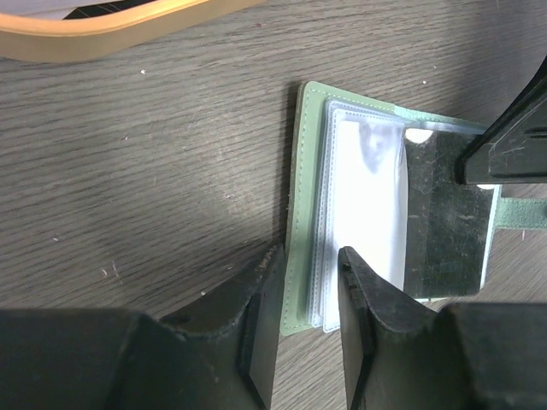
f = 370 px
Q1. Relative to the hand, does the sage-green soft card holder at pixel (519, 213) fall on the left or right?
A1. Right

Q2. camera to the sage-green soft card holder at pixel (519, 213) distance pls
Give it in mm. A rough figure will do.
A2. 203 mm

